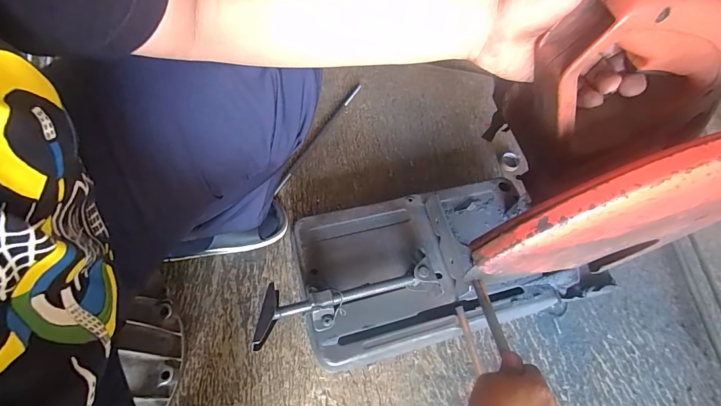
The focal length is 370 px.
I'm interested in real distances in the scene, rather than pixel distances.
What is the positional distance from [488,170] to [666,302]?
42.1 cm

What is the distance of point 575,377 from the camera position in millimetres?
643

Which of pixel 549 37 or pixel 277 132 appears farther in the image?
pixel 277 132

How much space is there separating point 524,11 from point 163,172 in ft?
1.121

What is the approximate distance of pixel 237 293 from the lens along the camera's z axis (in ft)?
2.146

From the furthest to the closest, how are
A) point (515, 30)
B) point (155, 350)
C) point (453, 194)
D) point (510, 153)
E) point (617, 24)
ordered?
point (510, 153) → point (453, 194) → point (155, 350) → point (515, 30) → point (617, 24)

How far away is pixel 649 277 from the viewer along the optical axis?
0.734 m

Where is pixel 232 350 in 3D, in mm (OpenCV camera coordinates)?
(-212, 245, 613)

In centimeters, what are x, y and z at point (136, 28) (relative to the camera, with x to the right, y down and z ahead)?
(-14.5, -11.4, 23.9)

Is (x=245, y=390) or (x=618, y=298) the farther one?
(x=618, y=298)

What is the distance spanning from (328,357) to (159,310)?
279 millimetres

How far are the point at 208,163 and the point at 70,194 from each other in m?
0.160

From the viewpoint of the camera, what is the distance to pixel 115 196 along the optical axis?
358 millimetres

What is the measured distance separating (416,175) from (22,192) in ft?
2.214

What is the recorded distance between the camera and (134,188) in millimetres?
363

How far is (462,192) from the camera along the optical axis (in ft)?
2.334

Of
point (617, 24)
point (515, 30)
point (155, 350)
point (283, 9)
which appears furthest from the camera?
point (155, 350)

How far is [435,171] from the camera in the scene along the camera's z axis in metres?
0.798

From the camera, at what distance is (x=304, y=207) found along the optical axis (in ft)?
2.421

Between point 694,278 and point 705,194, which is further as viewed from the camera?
point 694,278

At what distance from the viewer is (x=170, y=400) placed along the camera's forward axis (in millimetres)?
572

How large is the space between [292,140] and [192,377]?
44.2 centimetres

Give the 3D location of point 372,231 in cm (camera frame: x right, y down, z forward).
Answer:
(2.2, 5.0, 65.7)
